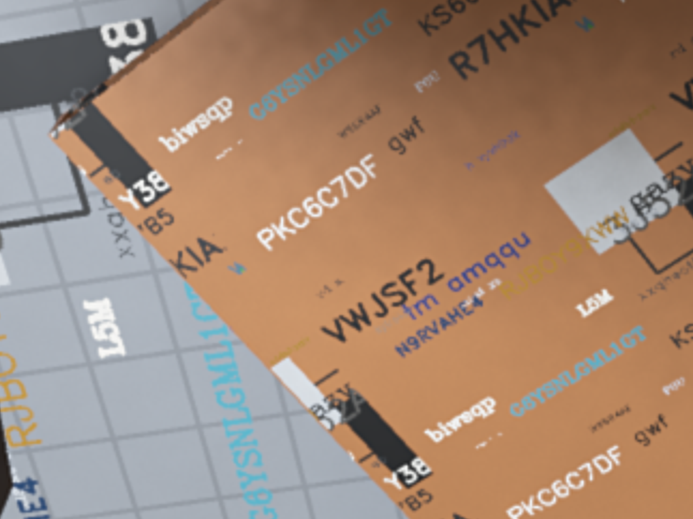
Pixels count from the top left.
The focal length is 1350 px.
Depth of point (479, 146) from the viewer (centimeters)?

24.5

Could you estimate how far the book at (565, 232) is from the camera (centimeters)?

25.2

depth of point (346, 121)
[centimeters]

24.4

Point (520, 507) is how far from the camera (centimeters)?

28.2

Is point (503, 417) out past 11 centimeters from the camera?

Yes.

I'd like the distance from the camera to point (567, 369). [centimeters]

26.6

